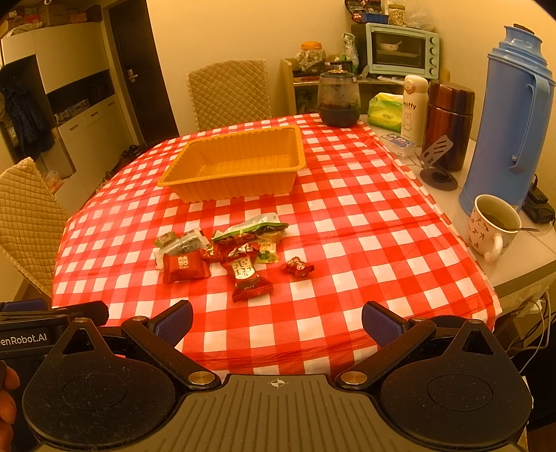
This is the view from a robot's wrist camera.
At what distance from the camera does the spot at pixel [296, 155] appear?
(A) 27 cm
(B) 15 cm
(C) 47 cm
C
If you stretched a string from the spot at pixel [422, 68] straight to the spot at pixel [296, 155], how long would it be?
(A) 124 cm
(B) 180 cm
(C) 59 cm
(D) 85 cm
A
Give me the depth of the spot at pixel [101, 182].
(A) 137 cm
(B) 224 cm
B
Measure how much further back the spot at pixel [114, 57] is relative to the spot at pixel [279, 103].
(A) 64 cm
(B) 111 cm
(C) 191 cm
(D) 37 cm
A
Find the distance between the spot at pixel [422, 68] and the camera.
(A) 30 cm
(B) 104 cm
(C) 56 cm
B
